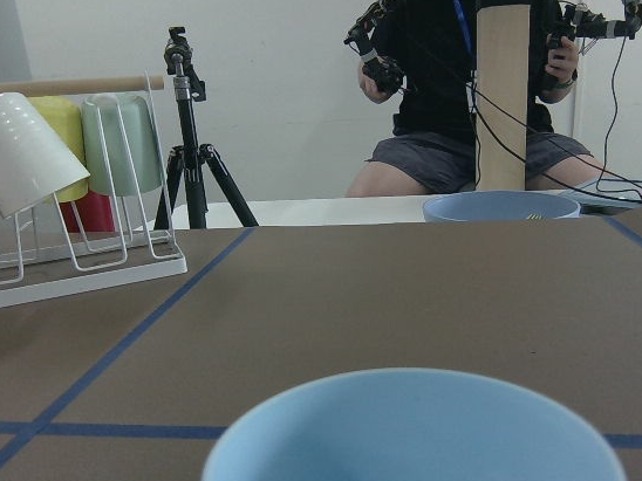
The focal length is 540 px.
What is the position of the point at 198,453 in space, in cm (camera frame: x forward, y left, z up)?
(24.7, 5.6, -9.7)

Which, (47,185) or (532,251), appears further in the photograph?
(532,251)

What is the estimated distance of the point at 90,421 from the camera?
10.96 inches

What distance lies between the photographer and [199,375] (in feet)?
1.04

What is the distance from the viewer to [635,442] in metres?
0.23

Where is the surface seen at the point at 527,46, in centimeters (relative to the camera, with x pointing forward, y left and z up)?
(111.5, -42.4, 39.9)

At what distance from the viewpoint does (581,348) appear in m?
0.31

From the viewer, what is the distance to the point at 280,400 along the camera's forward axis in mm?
187

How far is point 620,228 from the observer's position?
53.8 cm

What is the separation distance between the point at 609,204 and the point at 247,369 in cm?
86.7

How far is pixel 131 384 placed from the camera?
0.31 meters

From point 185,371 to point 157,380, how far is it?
1.7cm

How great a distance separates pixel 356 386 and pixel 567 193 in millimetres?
1006

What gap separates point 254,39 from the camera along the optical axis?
2.36 m

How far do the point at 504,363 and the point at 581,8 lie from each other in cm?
120.3

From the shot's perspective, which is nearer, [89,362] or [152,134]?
[89,362]

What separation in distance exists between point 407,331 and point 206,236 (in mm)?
335

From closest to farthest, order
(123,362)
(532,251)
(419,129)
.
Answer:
(123,362) → (532,251) → (419,129)

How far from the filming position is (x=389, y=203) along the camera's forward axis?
123.3 centimetres

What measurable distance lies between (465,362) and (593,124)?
2380 mm

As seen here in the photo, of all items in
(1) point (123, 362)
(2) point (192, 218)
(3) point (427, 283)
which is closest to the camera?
(1) point (123, 362)

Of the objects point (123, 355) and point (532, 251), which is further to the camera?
point (532, 251)

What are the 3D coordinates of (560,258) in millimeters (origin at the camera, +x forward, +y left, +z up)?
(470, -210, -15)
